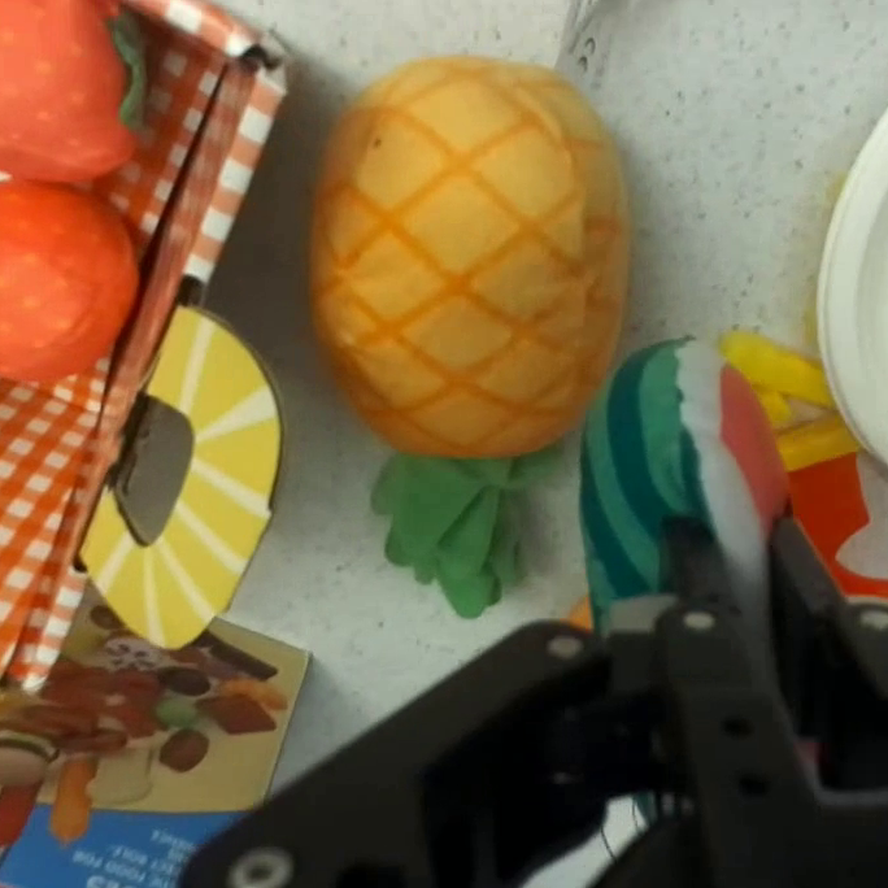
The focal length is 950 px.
The width of the plush pineapple at (473, 261) is 7 centimeters.
The plush strawberry at (20, 79) and the round red plush at (25, 281) sit about 5 centimeters from each other.
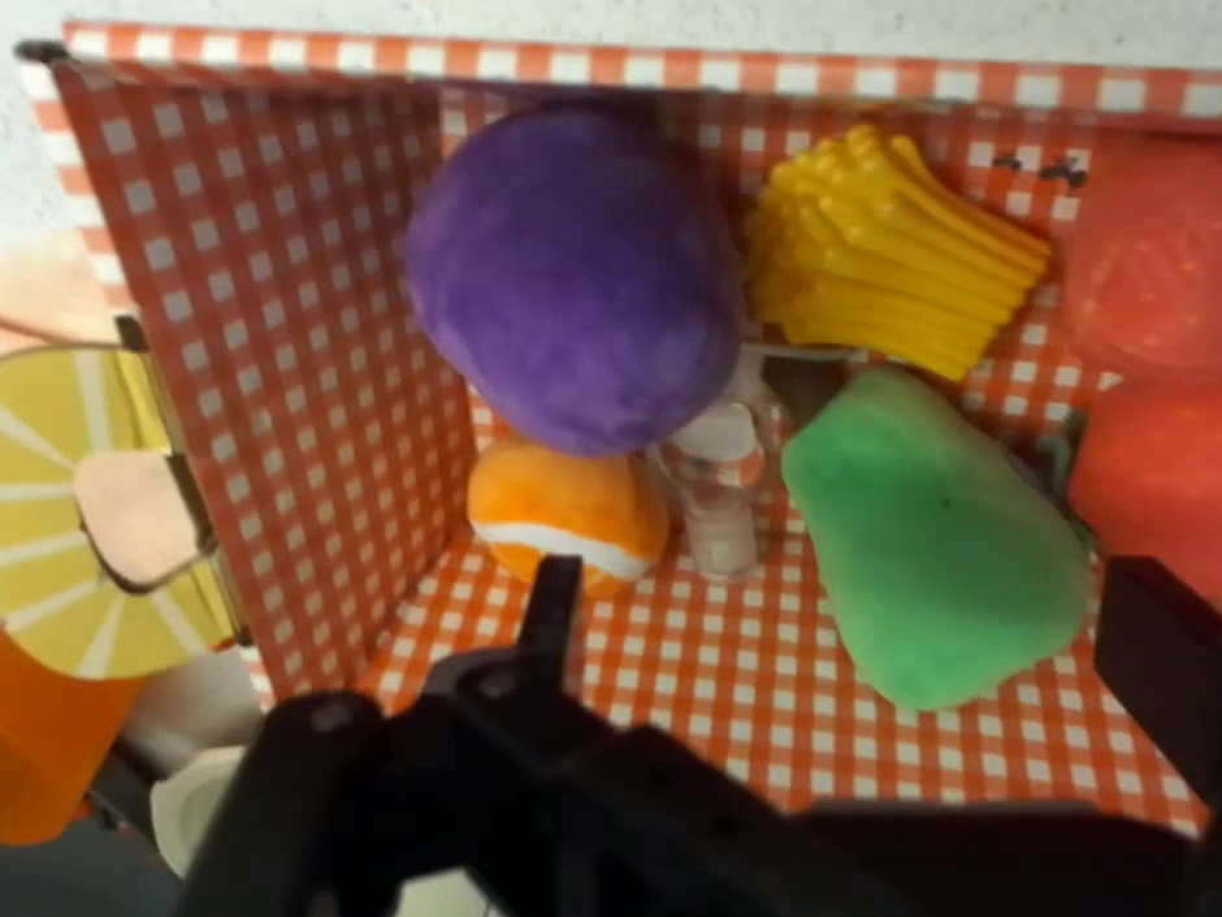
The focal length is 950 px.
The width of the tapering green plush toy at (937, 546) is 8 centimeters.
The tapering green plush toy at (937, 546) and the round purple plush toy at (581, 280) sit about 11 centimeters from each other.
